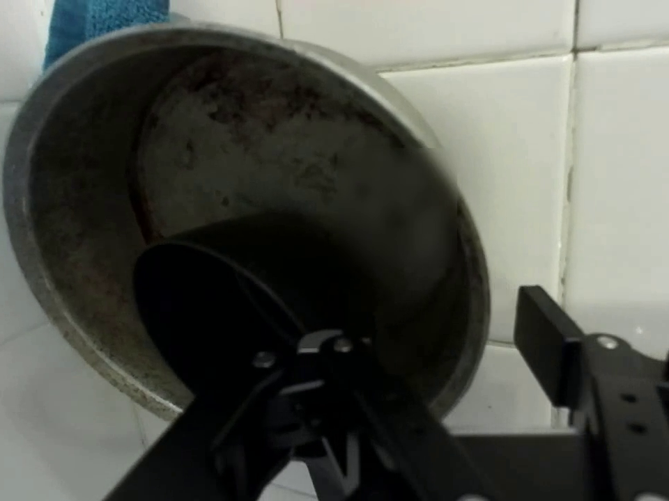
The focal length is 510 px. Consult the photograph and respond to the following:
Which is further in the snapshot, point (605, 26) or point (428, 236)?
point (428, 236)

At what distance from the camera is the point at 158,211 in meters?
0.239

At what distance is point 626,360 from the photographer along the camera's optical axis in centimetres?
11.5

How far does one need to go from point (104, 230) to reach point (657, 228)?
0.218m

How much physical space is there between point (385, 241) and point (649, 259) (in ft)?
0.314

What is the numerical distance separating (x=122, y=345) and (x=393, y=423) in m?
0.165

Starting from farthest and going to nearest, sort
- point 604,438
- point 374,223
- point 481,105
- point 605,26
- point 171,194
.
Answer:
point 171,194
point 374,223
point 481,105
point 605,26
point 604,438

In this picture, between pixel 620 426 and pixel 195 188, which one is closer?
pixel 620 426

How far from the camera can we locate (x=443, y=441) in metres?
0.083

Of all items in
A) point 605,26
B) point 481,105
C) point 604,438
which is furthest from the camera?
point 481,105

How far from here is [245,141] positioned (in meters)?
0.214

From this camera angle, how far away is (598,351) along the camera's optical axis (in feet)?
0.389

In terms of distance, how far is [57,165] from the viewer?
0.195 meters

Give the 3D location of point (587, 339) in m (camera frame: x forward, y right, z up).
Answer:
(0.125, 0.063, -0.022)

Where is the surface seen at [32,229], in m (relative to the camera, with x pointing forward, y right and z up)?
(0.197, -0.113, 0.008)

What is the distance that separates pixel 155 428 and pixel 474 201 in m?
0.256

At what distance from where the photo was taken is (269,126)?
20.7 cm

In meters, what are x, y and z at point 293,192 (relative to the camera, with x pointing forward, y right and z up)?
(0.217, -0.017, 0.025)

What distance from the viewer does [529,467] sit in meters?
0.086

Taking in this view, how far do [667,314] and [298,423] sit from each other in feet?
0.464

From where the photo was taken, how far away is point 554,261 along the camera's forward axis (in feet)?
0.625

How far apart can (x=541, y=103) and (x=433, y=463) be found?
14.2cm
